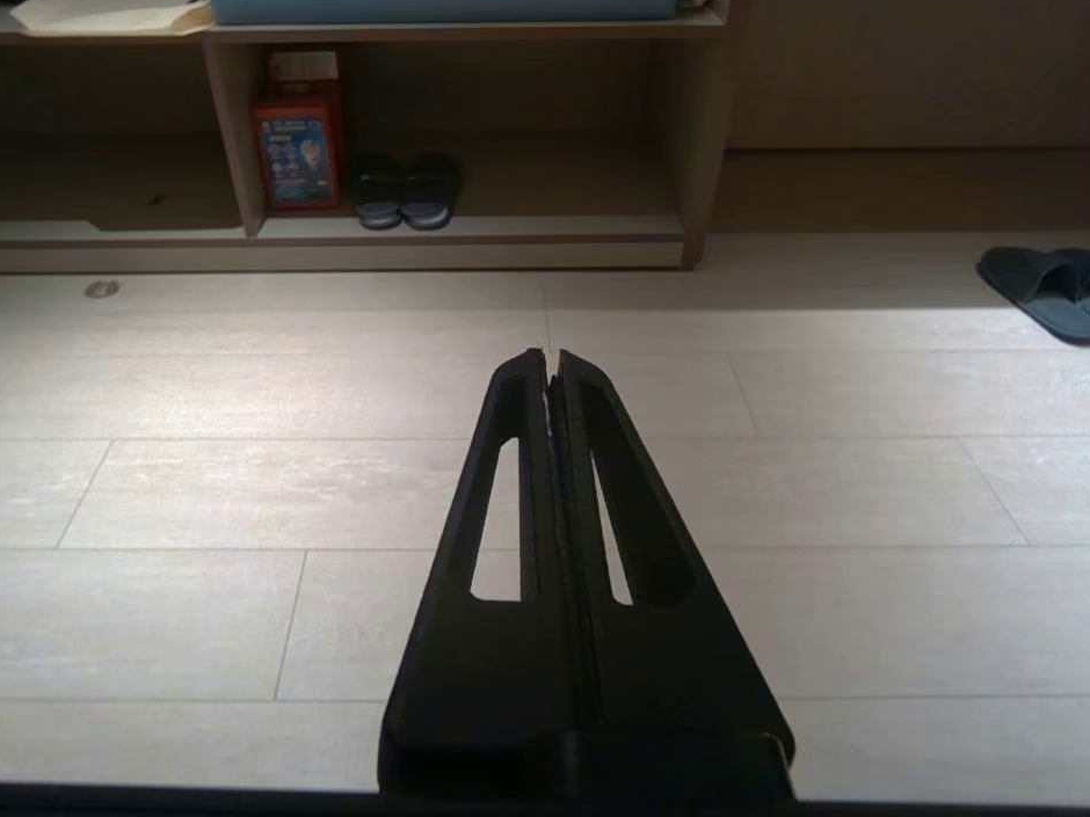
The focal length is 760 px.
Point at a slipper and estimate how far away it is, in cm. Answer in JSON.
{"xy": [1033, 276], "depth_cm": 130.6}
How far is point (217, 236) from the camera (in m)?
1.37
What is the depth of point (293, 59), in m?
1.39
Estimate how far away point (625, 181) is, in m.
1.52
